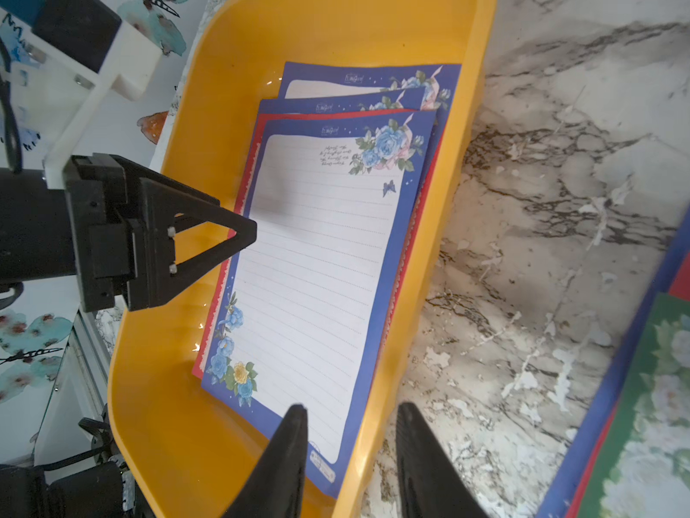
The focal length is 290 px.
> If the yellow plastic tray seen at (190, 448) were pushed directly toward the centre of the photo, which way would it move in the image, left or right?
right
> Turning the photo upside down by spinning it 180 degrees, on which side would the yellow plastic tray seen at (190, 448) appear, right or left?
right
